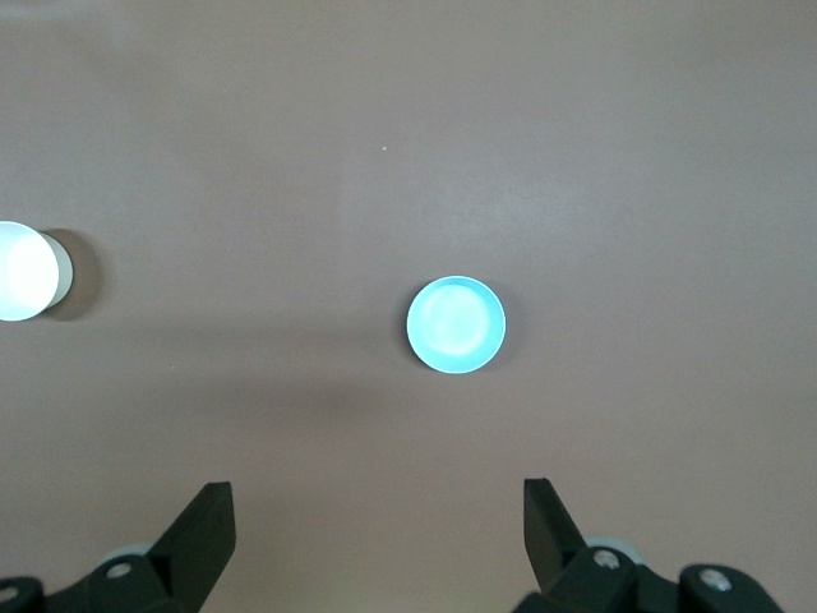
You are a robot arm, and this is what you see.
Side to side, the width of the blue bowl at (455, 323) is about 12 cm.
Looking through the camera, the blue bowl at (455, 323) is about 64 cm away.
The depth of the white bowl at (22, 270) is 61 cm.
